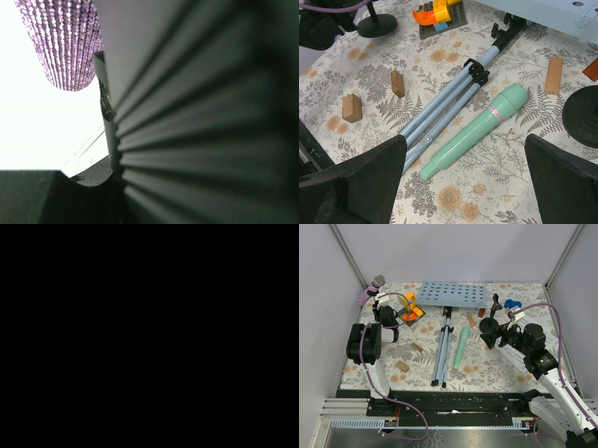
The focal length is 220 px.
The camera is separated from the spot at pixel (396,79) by 50.9 centimeters.
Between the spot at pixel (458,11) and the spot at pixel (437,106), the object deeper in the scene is the spot at pixel (458,11).
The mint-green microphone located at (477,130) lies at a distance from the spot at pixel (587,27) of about 23.0 centimeters.
